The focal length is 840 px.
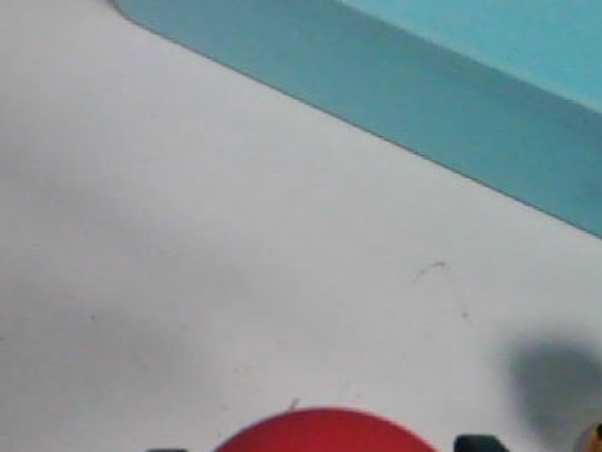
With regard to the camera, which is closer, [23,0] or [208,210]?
[208,210]

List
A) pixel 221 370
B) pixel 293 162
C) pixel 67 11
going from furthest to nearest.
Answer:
pixel 67 11, pixel 293 162, pixel 221 370

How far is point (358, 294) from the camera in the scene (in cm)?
34.3

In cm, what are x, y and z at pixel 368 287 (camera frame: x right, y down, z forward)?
(2.8, 2.5, 34.3)

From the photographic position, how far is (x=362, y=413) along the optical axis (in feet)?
0.318

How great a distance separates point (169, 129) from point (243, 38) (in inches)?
2.23

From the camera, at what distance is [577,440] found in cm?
31.5

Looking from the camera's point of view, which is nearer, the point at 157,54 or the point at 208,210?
the point at 208,210

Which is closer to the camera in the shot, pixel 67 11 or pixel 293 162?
pixel 293 162

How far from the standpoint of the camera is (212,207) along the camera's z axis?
35.9 cm

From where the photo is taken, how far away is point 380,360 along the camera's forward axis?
0.334 meters

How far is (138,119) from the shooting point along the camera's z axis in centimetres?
37.3

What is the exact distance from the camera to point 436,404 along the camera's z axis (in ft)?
1.071

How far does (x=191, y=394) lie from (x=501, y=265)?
0.134 m

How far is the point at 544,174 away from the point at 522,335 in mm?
66

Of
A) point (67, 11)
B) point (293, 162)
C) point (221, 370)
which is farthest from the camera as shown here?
point (67, 11)

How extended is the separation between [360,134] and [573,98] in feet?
0.414

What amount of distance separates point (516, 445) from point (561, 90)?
0.141m

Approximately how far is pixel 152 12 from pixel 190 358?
148mm

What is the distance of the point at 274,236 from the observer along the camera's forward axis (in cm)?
35.3

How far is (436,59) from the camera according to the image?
273mm

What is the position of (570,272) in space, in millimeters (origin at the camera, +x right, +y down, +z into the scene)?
(109, 19, 338)

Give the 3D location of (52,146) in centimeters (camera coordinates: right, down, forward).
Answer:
(-10.7, -3.4, 37.2)
